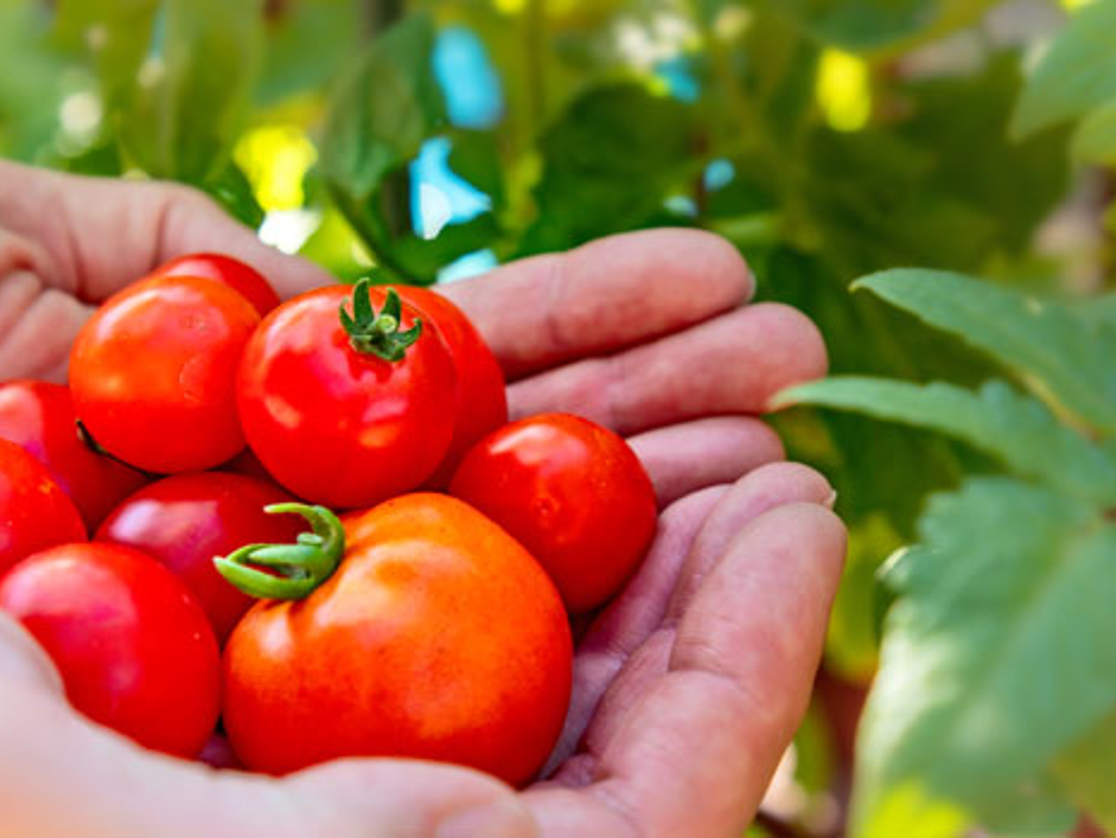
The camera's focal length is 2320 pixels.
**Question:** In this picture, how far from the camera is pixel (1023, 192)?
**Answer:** Approx. 69.4 centimeters

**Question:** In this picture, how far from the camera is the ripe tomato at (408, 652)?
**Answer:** Approx. 46.3 centimeters

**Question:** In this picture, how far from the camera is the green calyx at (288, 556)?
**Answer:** Approx. 46.4 centimeters

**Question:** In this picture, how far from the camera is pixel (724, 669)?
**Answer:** Approx. 46.1 centimeters

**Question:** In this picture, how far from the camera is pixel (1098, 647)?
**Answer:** Approx. 32.9 centimeters

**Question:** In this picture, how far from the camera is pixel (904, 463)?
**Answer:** Approx. 60.8 centimeters

